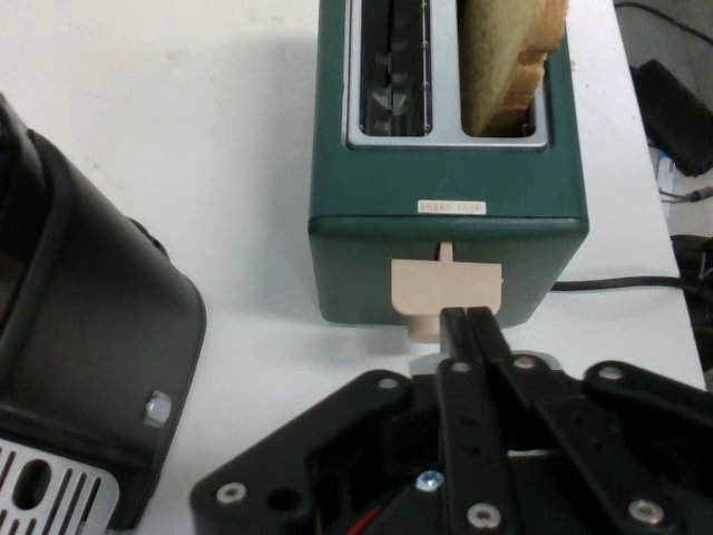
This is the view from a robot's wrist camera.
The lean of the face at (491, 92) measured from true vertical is 9 degrees.
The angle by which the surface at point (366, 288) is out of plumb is 2 degrees.
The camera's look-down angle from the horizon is 67 degrees.
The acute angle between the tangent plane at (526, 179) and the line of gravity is 87 degrees.
